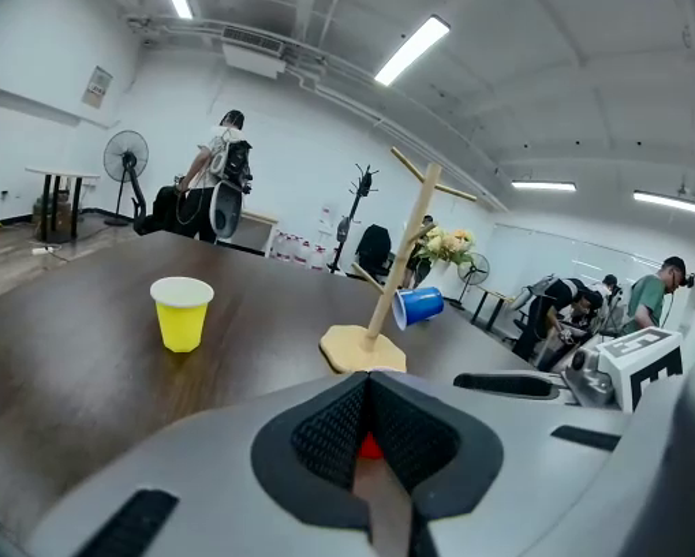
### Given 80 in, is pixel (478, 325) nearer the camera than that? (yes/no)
No

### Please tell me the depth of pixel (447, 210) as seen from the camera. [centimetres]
399.8

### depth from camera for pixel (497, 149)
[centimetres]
319.9

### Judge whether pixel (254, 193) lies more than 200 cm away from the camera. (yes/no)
Yes

